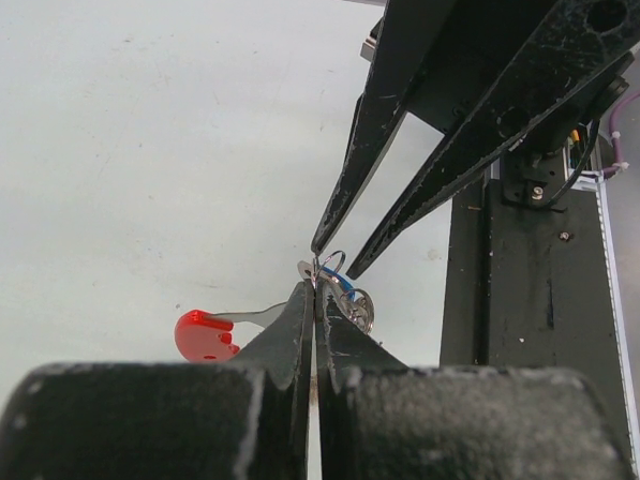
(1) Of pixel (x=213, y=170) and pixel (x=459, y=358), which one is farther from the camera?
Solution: pixel (x=213, y=170)
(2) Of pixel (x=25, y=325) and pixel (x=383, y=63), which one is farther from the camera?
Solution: pixel (x=25, y=325)
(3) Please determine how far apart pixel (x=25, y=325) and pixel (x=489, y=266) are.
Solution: 17.8 in
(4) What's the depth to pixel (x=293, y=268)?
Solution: 16.6 in
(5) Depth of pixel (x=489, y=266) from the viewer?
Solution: 16.8 in
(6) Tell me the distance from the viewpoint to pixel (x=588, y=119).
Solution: 16.4 in
